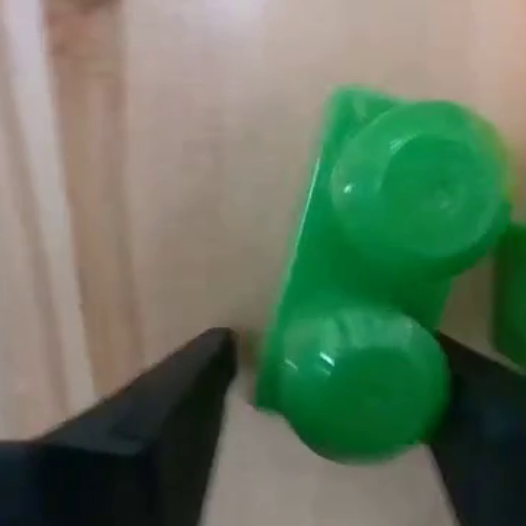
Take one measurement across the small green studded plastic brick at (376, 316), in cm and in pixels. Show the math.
Physical span ≈ 5.6 cm
Endpoints: (338, 458), (434, 101)
Span in pixels = sqrt((434 - 338)^2 + (458 - 101)^2) = 370 px
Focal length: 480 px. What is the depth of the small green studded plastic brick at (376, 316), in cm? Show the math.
Distance from the camera = focal length * physical span / span in pixels = 480 * 5.6 / 370 = 7.3 cm
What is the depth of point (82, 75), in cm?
9.4
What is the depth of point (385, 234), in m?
0.068
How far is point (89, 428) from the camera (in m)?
0.060
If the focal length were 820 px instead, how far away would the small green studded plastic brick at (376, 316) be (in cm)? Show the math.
Distance from the camera = focal length * physical span / span in pixels = 820 * 5.6 / 370 = 12.4 cm
